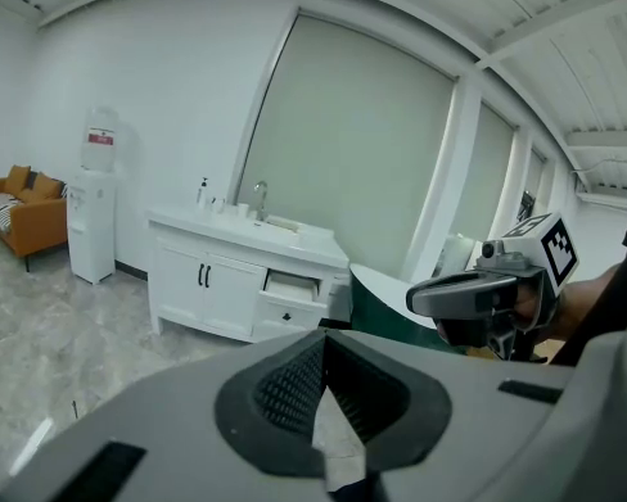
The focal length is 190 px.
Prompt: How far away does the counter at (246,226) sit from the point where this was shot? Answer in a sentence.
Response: The image puts the counter at (246,226) at a depth of 1181 mm.

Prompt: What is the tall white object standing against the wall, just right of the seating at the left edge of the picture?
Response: It is a water dispenser with a large bottle on top.

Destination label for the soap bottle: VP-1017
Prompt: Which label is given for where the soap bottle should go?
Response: Label VP-1017

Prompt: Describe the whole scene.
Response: A bright room with white walls and a shiny grey floor has a white sink cabinet in front of a large window with its blind down. An orange sofa and a water dispenser are on the left, and a hand on the right holds a gripper device with a black-and-white marker on it. Part of the camera's own gripper fills the bottom of the view.

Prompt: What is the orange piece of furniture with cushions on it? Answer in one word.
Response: Sofa

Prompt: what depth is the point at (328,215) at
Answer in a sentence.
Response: The range from the camera to the point at (328,215) is 1521 mm.

